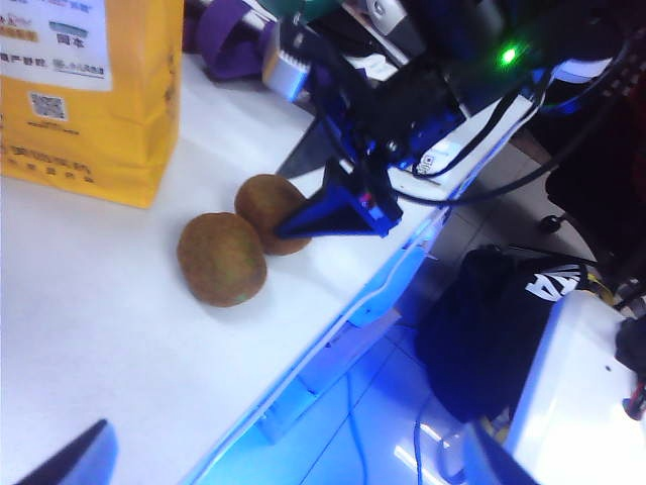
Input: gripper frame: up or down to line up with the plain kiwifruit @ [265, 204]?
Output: It's down.
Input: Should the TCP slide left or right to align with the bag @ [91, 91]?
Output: Left, that's it.
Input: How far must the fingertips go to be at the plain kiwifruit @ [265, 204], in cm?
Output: I estimate 26.8 centimeters.
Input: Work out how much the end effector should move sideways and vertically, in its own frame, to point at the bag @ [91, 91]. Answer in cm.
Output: It's 13.8 centimeters to the left and 2.5 centimeters up.
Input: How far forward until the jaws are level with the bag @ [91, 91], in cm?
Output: The bag @ [91, 91] is 22.2 centimeters ahead.
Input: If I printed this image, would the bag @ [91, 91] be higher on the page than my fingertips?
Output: Yes.
